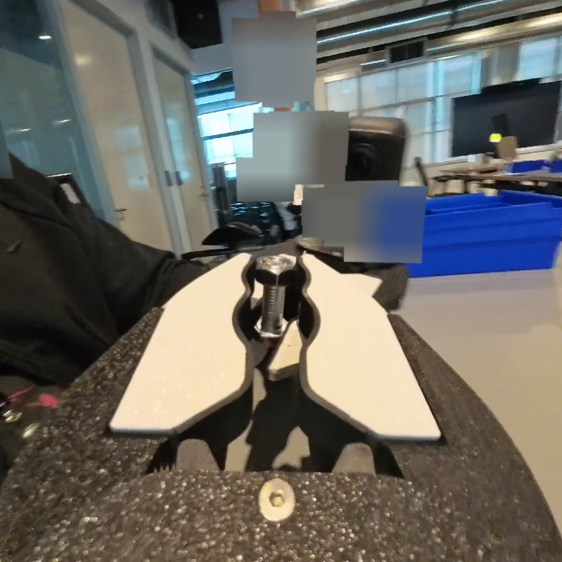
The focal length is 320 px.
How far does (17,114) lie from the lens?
2.036 m

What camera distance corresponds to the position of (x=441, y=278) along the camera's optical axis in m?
0.506

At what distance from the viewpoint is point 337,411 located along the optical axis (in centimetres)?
6.6

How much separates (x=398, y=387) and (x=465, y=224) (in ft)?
1.586

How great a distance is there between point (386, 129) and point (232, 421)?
18.4 centimetres

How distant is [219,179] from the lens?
195.4 cm

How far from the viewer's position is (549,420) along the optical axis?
22.5 centimetres

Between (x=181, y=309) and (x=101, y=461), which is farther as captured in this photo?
(x=181, y=309)

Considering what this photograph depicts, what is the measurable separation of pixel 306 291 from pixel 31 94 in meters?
2.897

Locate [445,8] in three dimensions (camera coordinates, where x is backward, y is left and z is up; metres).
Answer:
(-4.219, -2.180, 3.599)

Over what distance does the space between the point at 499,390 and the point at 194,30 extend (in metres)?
4.887

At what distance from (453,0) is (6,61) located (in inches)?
200.82

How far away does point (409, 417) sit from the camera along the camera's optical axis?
0.065m

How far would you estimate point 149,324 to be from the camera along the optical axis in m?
0.086

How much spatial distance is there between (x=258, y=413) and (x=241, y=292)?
19.9 centimetres

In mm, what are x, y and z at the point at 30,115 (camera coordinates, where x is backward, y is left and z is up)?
(-2095, 1699, 1113)

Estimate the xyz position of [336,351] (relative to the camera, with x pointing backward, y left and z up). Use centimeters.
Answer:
(-8.0, -1.4, -1.8)

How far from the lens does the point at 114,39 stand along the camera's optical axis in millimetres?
2718

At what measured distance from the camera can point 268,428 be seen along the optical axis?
250mm

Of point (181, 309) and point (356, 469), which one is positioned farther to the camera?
point (181, 309)
